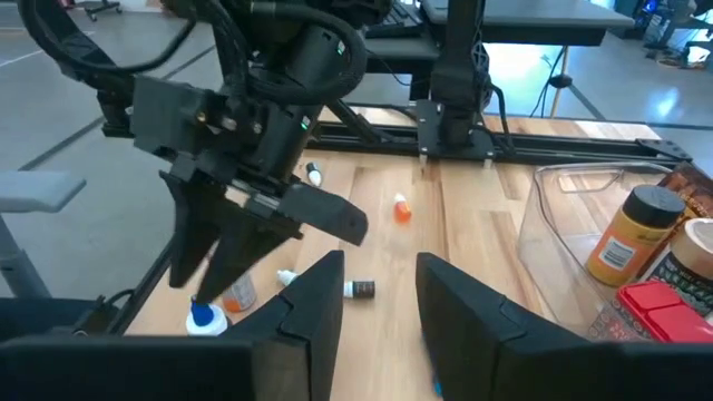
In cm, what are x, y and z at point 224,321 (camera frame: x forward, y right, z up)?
(27.5, -9.9, -9.1)

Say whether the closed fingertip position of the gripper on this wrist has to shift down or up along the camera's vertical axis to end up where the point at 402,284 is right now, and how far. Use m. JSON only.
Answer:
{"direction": "down", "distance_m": 0.075}

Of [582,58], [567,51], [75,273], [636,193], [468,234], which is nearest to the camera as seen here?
[636,193]

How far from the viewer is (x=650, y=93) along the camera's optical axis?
2997mm

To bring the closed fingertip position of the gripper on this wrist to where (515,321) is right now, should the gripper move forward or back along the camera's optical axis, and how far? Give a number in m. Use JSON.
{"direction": "back", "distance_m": 0.045}

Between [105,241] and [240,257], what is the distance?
1651 millimetres

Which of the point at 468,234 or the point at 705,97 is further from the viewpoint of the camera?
the point at 705,97

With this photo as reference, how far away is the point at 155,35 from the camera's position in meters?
3.816

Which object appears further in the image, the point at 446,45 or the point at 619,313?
the point at 446,45

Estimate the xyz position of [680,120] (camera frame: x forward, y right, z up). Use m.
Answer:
(2.601, 2.370, 0.593)

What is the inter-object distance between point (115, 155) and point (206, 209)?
226.2cm

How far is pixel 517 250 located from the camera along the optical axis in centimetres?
45.1

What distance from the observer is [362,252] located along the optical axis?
450 mm

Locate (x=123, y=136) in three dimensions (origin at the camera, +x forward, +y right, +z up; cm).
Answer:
(67.9, -43.6, 12.5)

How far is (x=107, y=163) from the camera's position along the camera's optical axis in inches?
79.73

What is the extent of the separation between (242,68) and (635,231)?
0.395 meters

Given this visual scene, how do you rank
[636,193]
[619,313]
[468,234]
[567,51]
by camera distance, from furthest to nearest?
[567,51], [468,234], [636,193], [619,313]

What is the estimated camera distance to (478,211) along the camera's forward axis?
51.3 cm

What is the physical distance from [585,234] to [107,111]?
79.0cm

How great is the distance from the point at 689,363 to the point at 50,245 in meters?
1.991

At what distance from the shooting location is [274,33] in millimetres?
215

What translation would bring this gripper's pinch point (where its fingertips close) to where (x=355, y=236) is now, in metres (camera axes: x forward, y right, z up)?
(0.110, -0.009, -0.002)

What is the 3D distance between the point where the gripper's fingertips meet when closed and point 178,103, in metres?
0.143

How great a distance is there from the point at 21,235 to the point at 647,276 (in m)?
2.120

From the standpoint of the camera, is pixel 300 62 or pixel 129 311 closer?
pixel 300 62

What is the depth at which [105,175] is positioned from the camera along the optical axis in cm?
193.5

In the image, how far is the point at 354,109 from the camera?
0.769 meters
